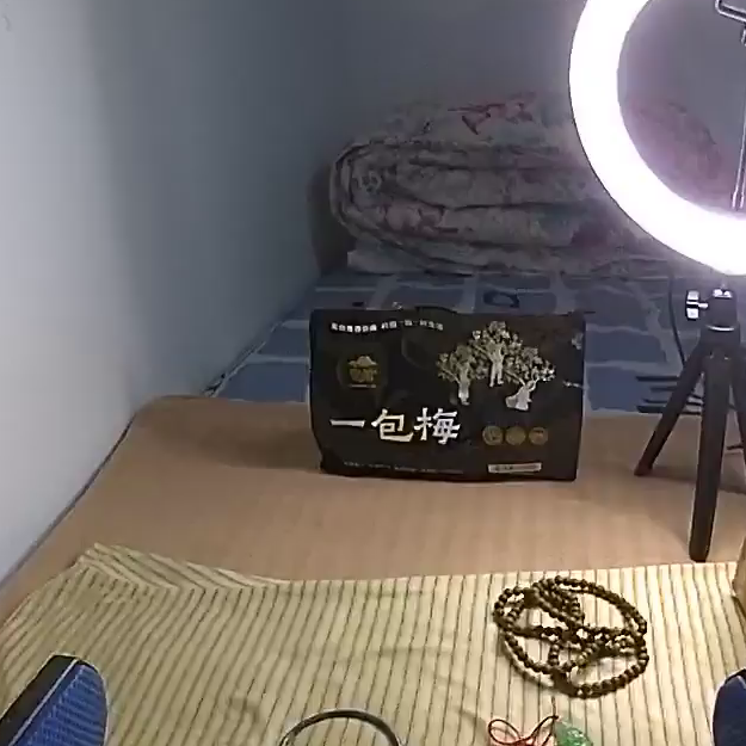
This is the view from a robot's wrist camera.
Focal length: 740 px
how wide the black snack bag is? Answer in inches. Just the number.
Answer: 5.7
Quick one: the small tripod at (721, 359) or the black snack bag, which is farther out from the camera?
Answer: black snack bag
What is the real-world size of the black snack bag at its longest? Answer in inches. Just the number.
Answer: 9.2
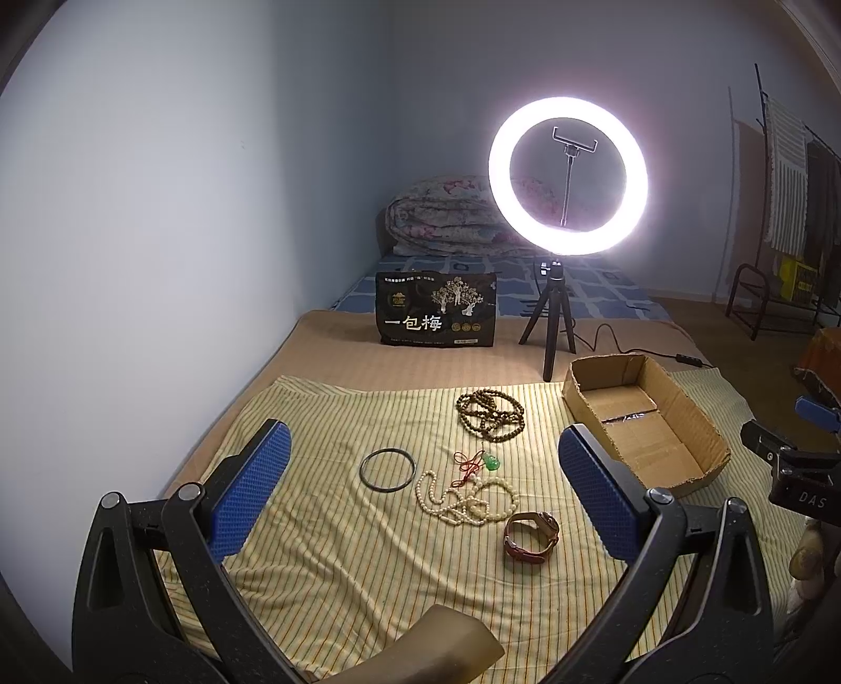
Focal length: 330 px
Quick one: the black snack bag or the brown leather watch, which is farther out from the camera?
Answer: black snack bag
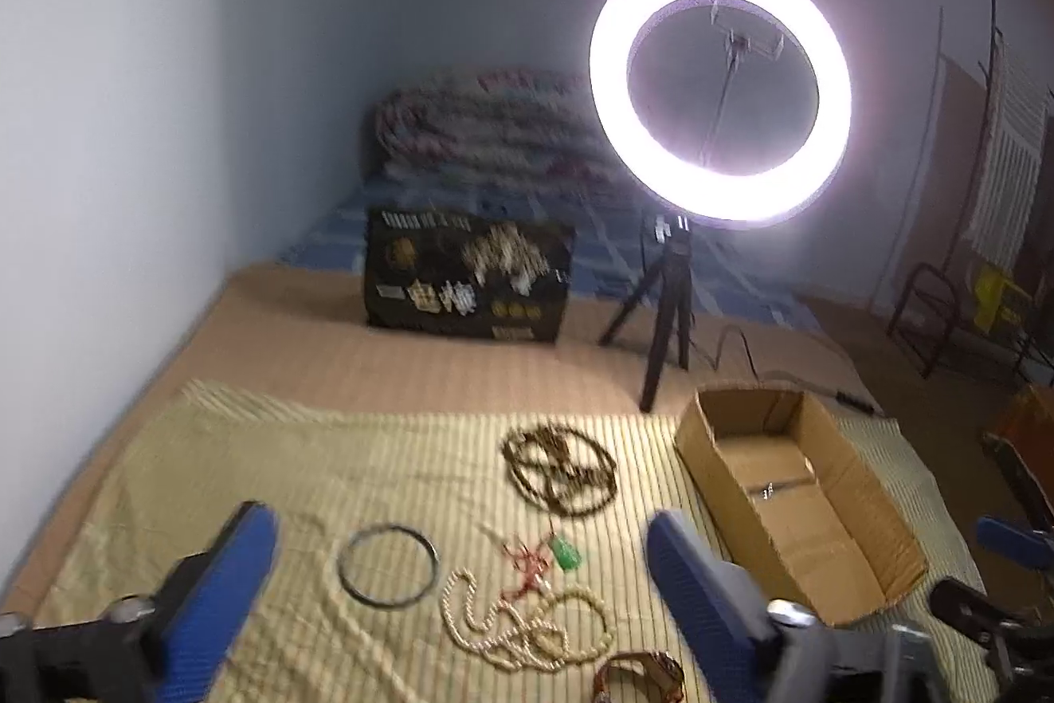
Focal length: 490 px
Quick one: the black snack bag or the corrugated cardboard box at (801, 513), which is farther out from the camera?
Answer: black snack bag
